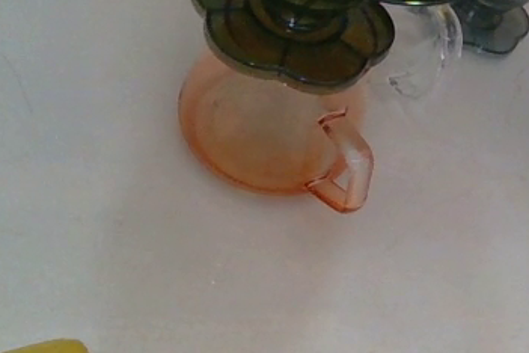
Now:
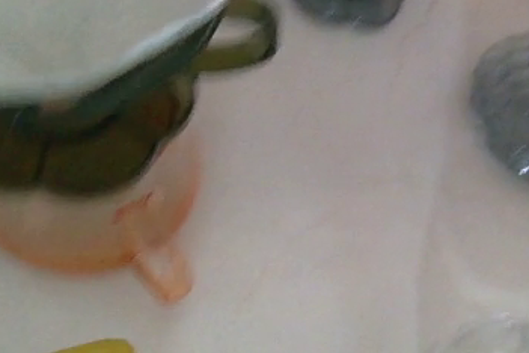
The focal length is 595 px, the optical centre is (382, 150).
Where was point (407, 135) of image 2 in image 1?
[526, 143]
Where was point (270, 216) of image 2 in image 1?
[411, 185]
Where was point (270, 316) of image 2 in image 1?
[409, 266]
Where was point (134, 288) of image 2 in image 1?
[297, 221]
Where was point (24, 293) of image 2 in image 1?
[210, 206]
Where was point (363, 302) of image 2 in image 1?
[490, 271]
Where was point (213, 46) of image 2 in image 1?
out of view
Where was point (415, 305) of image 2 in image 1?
out of view
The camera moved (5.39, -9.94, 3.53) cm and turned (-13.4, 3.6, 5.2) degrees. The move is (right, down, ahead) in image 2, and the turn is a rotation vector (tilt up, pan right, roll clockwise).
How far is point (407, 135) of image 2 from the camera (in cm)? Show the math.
Same point in image 1: (526, 143)
Lens distortion: small
Corrected for the turn = (526, 143) rotated by (13.4, -3.6, -5.2) degrees = (483, -10)
Shift in y = -10 - 135 = -145 px
Pixels from centre = -10 - 150 = -160 px
Depth = (focal length · move down - pixels from centre · move ahead) / shift = (595 · (-9.94) - (-160) · 3.53) / (-145) = (-5914.3 - (-564.8)) / (-145) = -5349.5 / (-145) = 36.9 cm
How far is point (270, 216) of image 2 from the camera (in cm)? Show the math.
Same point in image 1: (411, 185)
Lens distortion: small
Corrected for the turn = (411, 185) rotated by (13.4, -3.6, -5.2) degrees = (370, 44)
Shift in y = 44 - 216 = -172 px
Pixels from centre = 44 - 150 = -106 px
Depth = (focal length · move down - pixels from centre · move ahead) / shift = (595 · (-9.94) - (-106) · 3.53) / (-172) = (-5914.3 - (-374.18)) / (-172) = -5540.12 / (-172) = 32.2 cm
